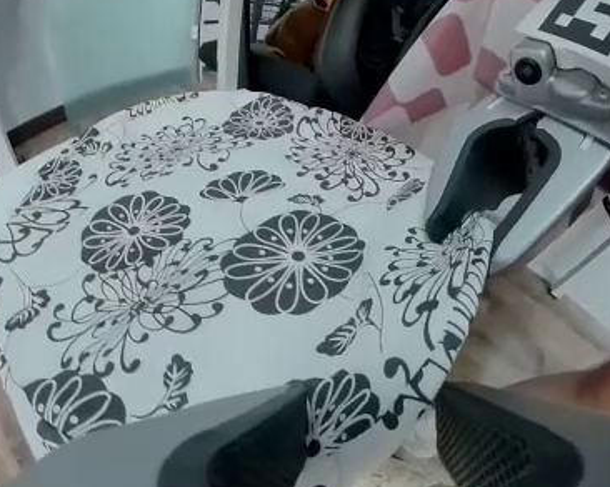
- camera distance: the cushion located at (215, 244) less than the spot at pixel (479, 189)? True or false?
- false
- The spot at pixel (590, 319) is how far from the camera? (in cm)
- That's 67.9 cm.
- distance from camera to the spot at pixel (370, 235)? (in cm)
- The camera is 20.6 cm from the spot at pixel (370, 235).
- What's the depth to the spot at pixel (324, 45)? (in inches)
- I'd say 16.0 in.
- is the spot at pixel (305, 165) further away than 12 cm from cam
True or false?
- true
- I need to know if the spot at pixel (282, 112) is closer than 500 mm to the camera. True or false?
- true
